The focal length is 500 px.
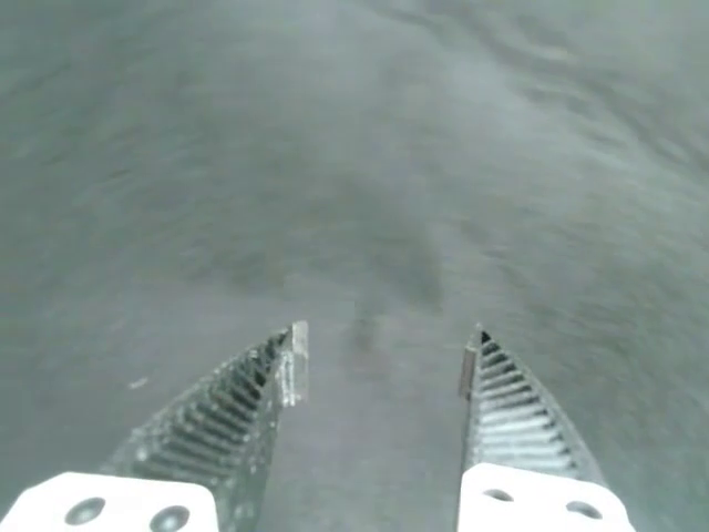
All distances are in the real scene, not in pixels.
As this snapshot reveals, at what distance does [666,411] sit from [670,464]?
1.6 cm

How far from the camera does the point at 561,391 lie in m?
0.14

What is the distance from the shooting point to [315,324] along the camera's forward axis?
14.5 centimetres

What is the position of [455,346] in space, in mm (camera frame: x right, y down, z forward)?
(29, 24, 144)

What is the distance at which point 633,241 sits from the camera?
142 mm

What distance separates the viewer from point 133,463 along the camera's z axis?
8.2cm

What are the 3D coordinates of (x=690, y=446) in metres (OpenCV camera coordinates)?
(0.097, 0.053, 0.145)

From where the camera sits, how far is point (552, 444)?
8.7cm

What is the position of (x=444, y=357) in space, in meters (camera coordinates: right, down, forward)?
(0.026, 0.027, 0.145)

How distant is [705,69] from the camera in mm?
138

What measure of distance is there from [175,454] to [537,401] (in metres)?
0.07

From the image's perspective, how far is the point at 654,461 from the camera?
146 mm

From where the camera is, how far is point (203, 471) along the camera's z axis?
84 mm

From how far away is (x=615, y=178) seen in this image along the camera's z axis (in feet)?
0.46
